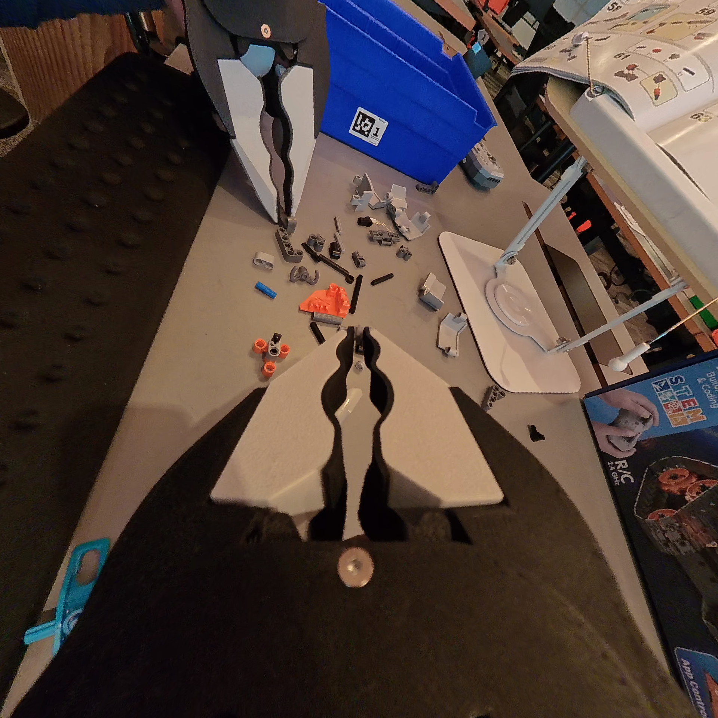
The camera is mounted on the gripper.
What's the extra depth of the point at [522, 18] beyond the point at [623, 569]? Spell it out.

four thousand three hundred eighty-two millimetres

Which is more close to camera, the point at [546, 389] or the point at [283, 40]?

the point at [283, 40]

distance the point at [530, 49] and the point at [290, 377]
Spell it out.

three thousand twenty-two millimetres

